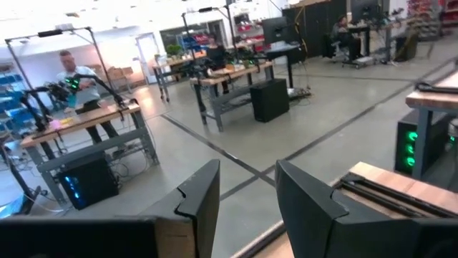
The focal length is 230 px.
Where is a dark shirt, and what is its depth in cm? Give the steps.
Pixel: (215, 53)
Opposite edges: (216, 47), (216, 69)
Span in pixels = 69 - 47 = 22 px
Real span ≈ 35.7 cm
Distance from the camera = focal length × real span / span in pixels = 230 × 35.7 / 22 = 373.2 cm
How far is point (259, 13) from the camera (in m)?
5.449
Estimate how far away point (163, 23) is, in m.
5.676
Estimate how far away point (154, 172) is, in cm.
281.2
